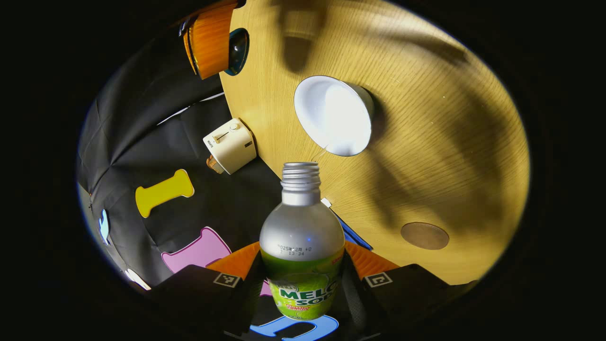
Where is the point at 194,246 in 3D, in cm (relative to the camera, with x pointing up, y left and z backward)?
(-28.8, 36.9, -35.9)

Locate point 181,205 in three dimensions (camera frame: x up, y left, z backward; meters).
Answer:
(-0.145, 0.467, -0.433)

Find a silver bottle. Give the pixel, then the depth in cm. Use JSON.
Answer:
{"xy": [302, 246], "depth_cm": 7.9}

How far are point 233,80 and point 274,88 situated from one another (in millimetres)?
235

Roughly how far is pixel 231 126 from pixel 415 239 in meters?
0.668

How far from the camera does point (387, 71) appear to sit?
3.29 inches

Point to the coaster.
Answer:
(424, 235)

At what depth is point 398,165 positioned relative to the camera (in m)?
0.152

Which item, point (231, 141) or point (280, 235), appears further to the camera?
point (231, 141)

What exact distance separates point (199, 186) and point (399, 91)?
680mm

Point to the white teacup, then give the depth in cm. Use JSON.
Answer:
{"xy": [334, 116], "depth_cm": 13.4}

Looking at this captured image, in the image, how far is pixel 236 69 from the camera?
10.5cm

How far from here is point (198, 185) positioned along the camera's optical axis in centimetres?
51.9

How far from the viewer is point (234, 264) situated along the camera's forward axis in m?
0.080

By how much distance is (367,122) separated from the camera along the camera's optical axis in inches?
3.85

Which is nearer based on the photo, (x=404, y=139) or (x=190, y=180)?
(x=404, y=139)

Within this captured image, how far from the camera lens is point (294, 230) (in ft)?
0.274

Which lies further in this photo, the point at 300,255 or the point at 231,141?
the point at 231,141

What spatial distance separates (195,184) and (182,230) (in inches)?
8.99

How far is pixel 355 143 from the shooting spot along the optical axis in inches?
4.74
